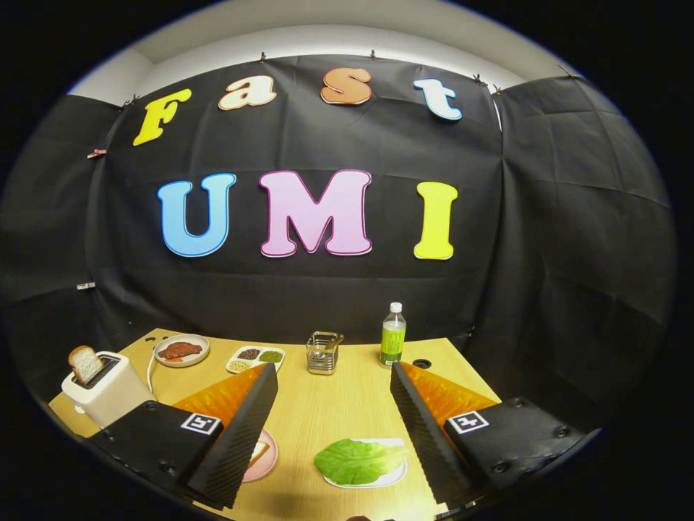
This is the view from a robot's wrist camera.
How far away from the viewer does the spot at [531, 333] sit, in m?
0.695
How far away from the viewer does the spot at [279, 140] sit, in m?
0.715
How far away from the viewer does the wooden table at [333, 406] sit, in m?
0.438
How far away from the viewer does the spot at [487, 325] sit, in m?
0.878
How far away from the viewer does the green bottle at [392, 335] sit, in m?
0.568
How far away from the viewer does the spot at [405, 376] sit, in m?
0.118
